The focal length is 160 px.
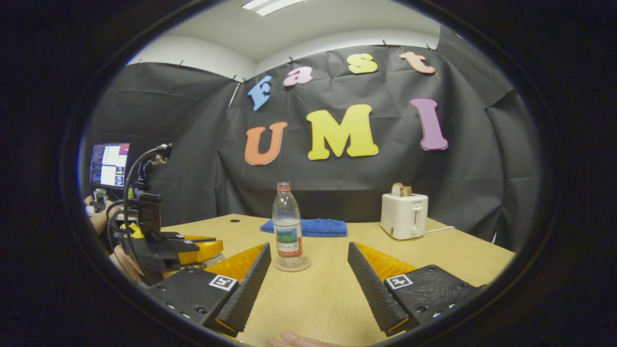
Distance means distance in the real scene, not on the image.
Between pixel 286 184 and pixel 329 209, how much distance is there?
1.527 feet

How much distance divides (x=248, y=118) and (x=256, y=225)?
93.4 centimetres

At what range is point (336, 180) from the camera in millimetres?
738

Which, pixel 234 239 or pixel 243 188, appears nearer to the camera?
pixel 234 239

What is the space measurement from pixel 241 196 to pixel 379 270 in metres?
1.05

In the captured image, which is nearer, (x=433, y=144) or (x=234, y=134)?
(x=433, y=144)

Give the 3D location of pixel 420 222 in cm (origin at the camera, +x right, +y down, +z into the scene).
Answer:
(35.6, 16.6, 38.7)

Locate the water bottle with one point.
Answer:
[288, 226]

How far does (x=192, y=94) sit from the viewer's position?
0.92 meters

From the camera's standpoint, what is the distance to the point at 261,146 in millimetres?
966

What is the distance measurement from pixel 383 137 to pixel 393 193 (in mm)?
298

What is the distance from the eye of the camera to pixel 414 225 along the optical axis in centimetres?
39.1

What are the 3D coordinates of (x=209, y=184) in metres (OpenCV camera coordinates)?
(-0.784, 0.067, 1.042)

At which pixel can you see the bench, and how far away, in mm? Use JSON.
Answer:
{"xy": [328, 289], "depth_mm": 224}

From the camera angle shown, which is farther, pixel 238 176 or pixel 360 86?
pixel 238 176

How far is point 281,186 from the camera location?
341 mm

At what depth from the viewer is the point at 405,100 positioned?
588 mm

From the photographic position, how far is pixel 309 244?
484 mm

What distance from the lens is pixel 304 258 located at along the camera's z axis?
363mm
